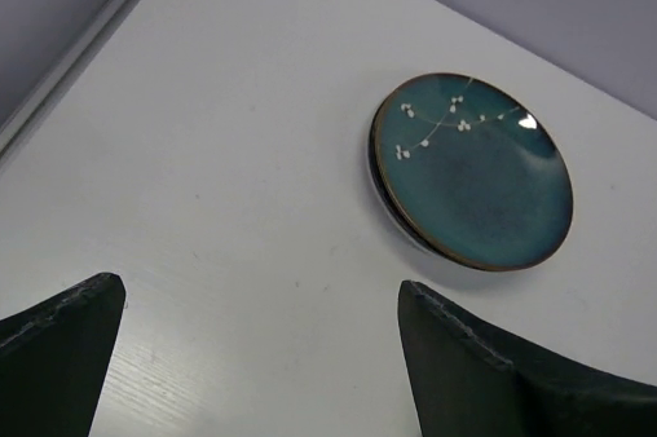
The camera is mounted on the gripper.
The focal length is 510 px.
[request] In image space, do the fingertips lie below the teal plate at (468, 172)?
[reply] yes
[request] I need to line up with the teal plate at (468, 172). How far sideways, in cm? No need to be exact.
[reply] right: 19 cm
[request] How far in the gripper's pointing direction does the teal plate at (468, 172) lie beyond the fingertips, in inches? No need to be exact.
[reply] 11 in
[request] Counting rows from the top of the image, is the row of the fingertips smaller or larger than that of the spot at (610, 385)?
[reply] smaller
